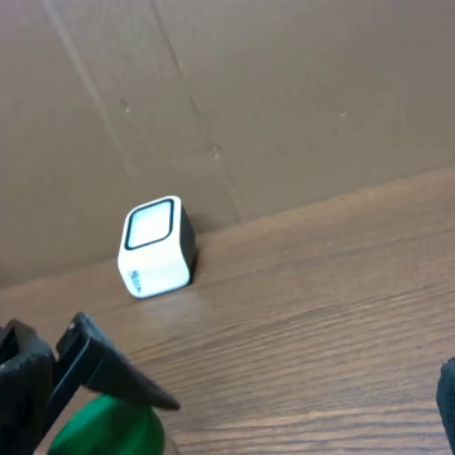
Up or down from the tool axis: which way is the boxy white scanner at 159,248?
down
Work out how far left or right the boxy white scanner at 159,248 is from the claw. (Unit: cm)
11.0 left
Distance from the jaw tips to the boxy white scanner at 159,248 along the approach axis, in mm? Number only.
392
